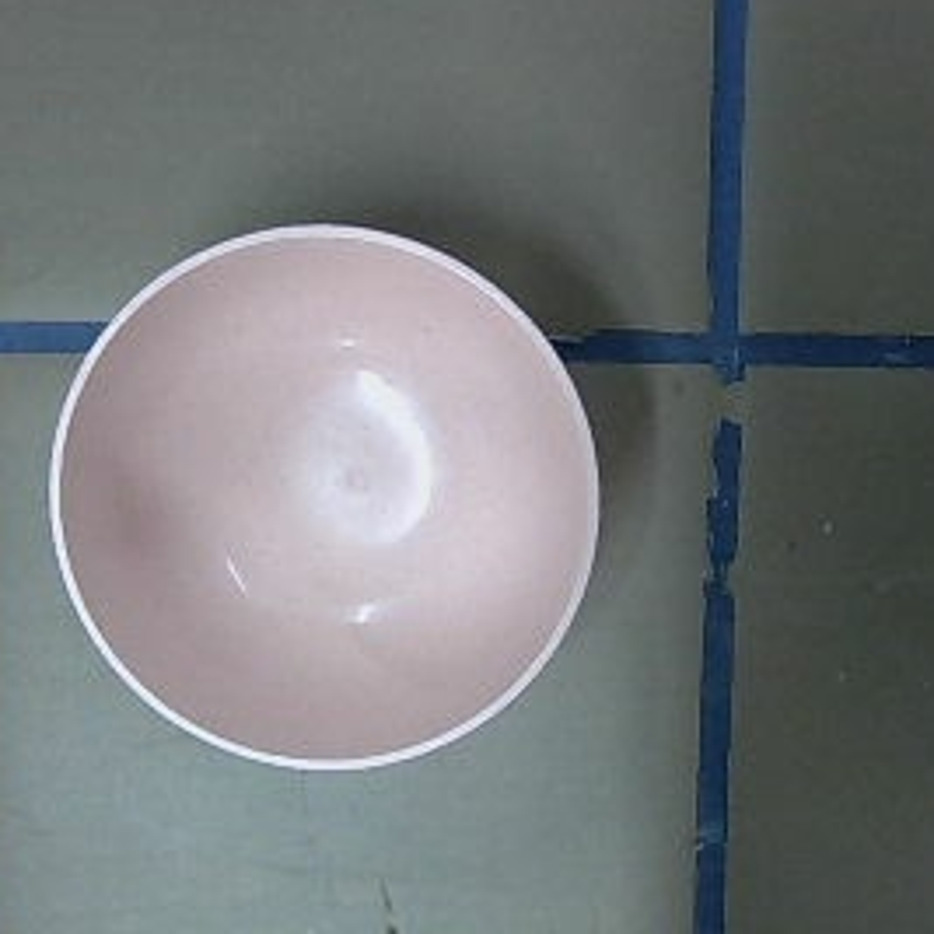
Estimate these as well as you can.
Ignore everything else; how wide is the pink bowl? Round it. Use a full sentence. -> For the pink bowl, the width is 15 cm.
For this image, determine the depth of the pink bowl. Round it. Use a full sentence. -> Seen from the camera, the pink bowl lies at a depth of 50 cm.
